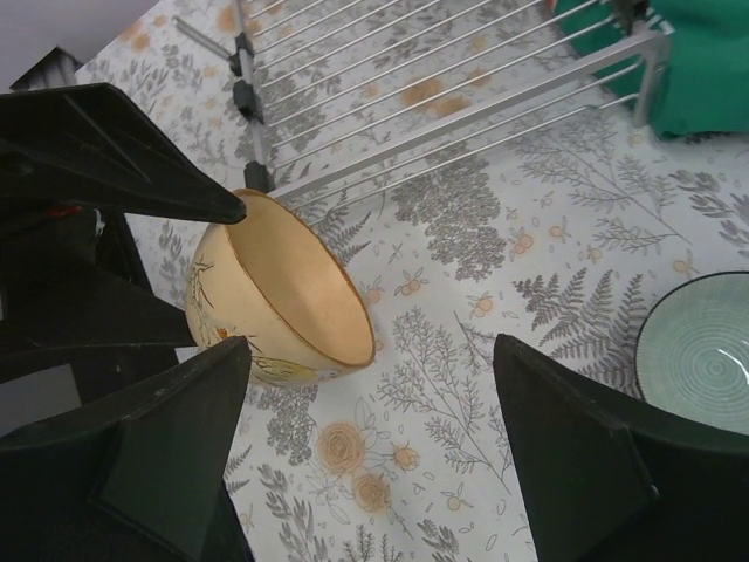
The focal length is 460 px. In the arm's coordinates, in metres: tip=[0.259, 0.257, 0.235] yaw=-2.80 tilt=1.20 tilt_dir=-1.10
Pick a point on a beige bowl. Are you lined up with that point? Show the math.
Beige bowl: at (274, 280)
Spot straight below the gripper: (467, 394)
Offset right in the image ≈ -0.077 m
Offset up in the image ≈ 0.051 m
Image right, in the arm's axes = (cos(yaw), sin(yaw)) = (cos(-2.80), sin(-2.80)) = (-0.942, -0.335)
Image up, in the arm's axes = (-sin(yaw), cos(yaw)) = (0.335, -0.942)
Move = offset right * image right + offset up * image up = -0.077 * (-0.942, -0.335) + 0.051 * (0.335, -0.942) = (0.090, -0.022) m
Goal = tip + move = (0.259, 0.257) + (0.090, -0.022) = (0.349, 0.235) m
Length of the move = sqrt(0.090^2 + (-0.022)^2) = 0.093 m
Lined up (within 0.02 m)? 0.093 >= 0.02, so no
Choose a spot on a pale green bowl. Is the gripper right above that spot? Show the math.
Pale green bowl: at (693, 342)
Spot straight below the gripper: (467, 394)
Offset right in the image ≈ 0.150 m
Offset up in the image ≈ 0.028 m
Image right, in the arm's axes = (cos(yaw), sin(yaw)) = (cos(-2.80), sin(-2.80)) = (-0.942, -0.335)
Image up, in the arm's axes = (-sin(yaw), cos(yaw)) = (0.335, -0.942)
Move = offset right * image right + offset up * image up = 0.150 * (-0.942, -0.335) + 0.028 * (0.335, -0.942) = (-0.132, -0.077) m
Goal = tip + move = (0.259, 0.257) + (-0.132, -0.077) = (0.127, 0.180) m
Length of the move = sqrt((-0.132)^2 + (-0.077)^2) = 0.153 m
Lined up (within 0.02 m)? 0.153 >= 0.02, so no
